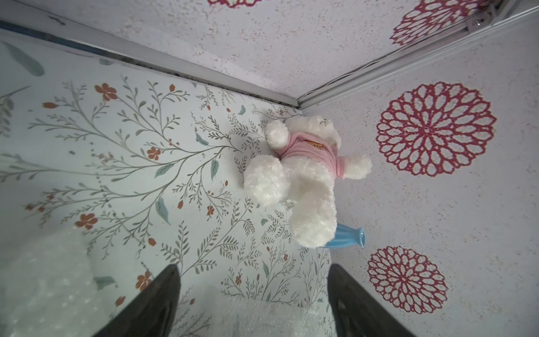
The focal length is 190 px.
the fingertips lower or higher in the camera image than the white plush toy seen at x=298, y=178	lower
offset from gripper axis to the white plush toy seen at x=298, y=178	right 0.079 m, then down 0.090 m
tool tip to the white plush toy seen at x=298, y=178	0.273 m
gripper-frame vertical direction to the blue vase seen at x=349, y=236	down
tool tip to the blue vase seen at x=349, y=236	0.377 m
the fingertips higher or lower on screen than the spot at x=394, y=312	higher
